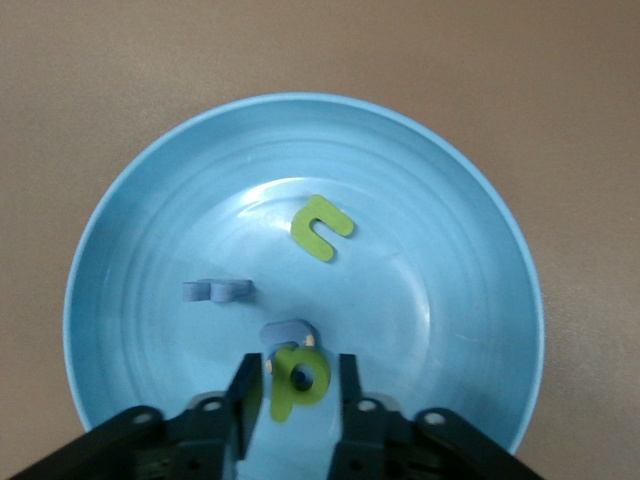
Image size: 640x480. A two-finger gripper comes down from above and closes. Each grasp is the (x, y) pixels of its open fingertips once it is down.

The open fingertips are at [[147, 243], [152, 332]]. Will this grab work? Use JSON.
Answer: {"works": false, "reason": "misses"}

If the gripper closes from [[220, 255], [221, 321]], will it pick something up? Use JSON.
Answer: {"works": true}

